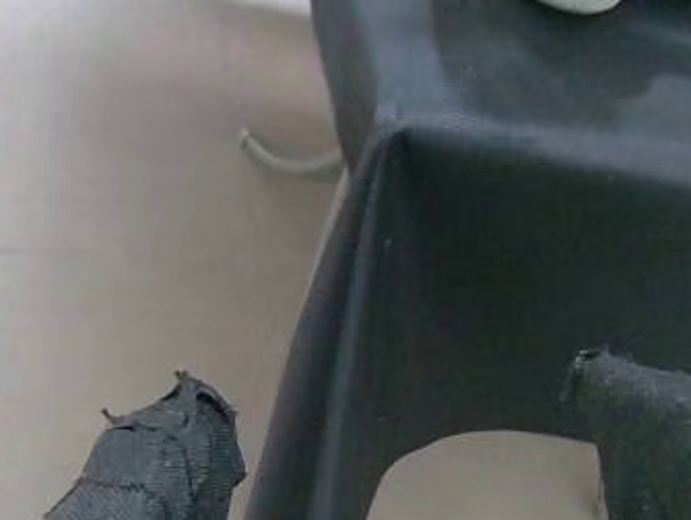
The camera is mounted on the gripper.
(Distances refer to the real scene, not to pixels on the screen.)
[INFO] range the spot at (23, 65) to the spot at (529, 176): 91 cm.
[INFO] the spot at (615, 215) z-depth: 24 cm.
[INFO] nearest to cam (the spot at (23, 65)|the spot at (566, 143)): The spot at (566, 143).
